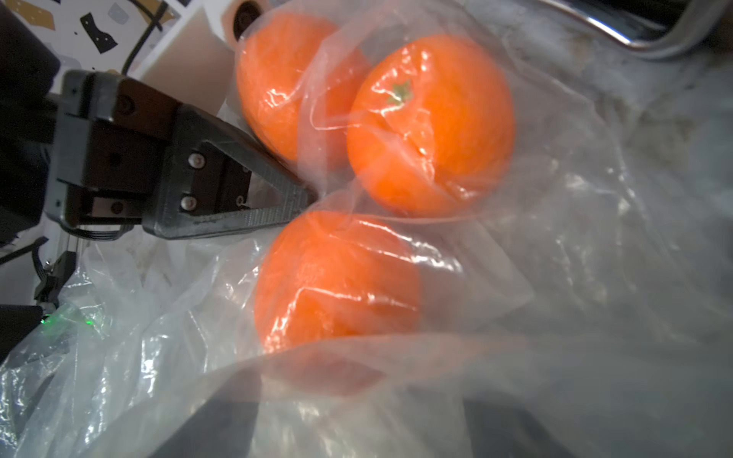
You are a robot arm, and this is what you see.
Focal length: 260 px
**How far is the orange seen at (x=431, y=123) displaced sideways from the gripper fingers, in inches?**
0.9 inches right.

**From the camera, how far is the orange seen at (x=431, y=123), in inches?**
Depth: 3.4 inches.

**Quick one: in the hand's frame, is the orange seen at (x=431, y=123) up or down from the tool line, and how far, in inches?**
The orange seen at (x=431, y=123) is 3.1 inches up.

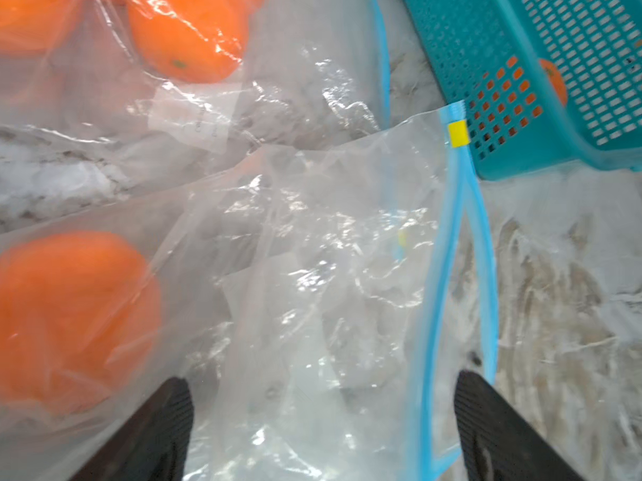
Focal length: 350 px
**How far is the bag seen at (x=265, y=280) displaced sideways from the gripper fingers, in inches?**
1.5 inches left.

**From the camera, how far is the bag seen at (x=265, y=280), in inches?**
Depth: 8.8 inches.

